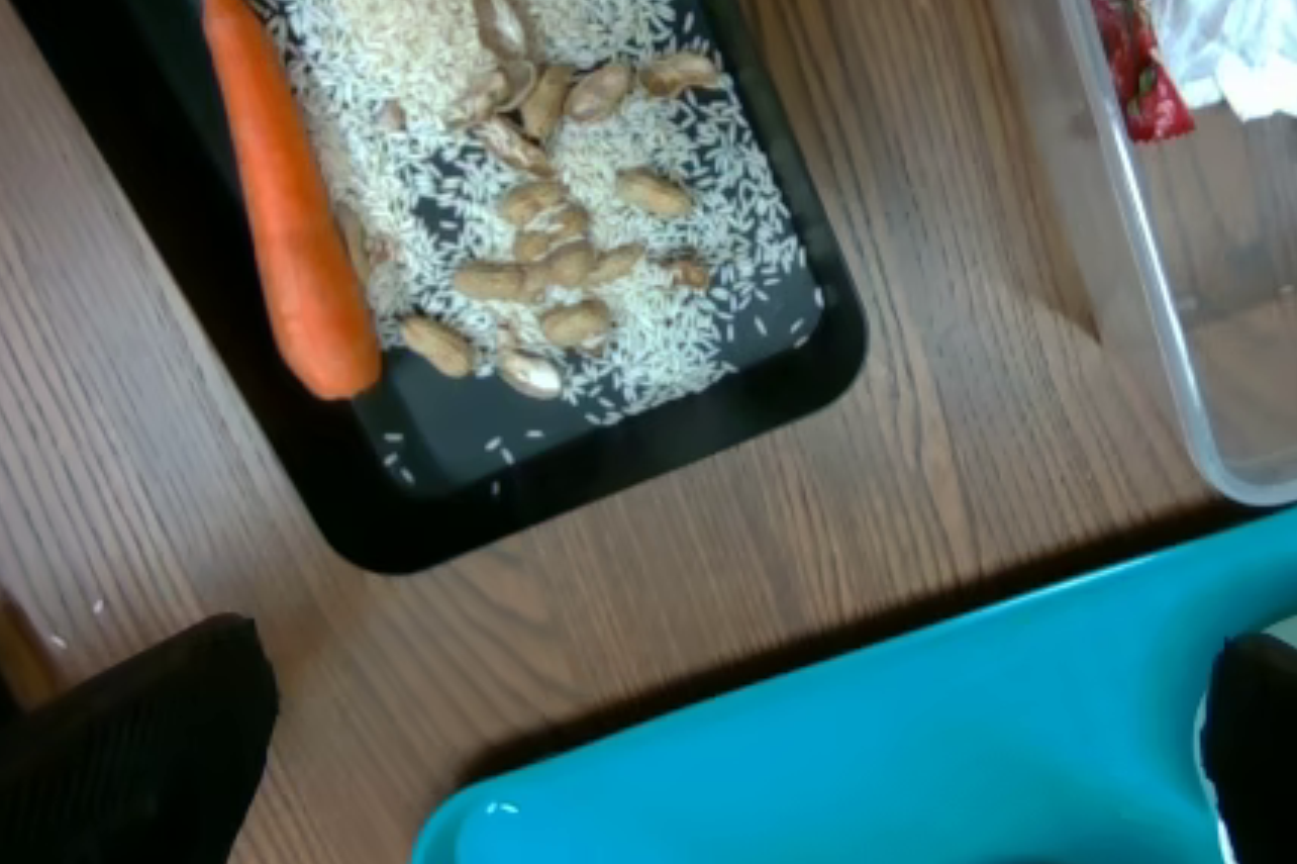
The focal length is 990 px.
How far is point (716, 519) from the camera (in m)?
0.360
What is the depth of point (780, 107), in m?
0.322
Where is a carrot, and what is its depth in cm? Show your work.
Position in the image: (319, 319)
Edges: (245, 199), (320, 172)
Size in pixels = √((320 − 245)² + (199 − 172)²) = 80 px
Actual size ≈ 2.3 cm
Depth = focal length × actual size / size in pixels = 990 × 2.3 / 80 = 28.5 cm
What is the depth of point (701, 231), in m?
0.329
